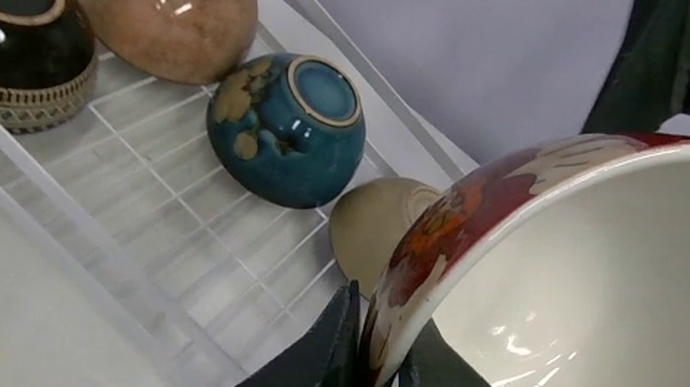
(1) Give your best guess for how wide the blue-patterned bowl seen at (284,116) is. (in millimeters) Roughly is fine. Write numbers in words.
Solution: one hundred twelve millimetres
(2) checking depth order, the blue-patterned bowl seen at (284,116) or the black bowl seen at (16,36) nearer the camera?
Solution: the black bowl
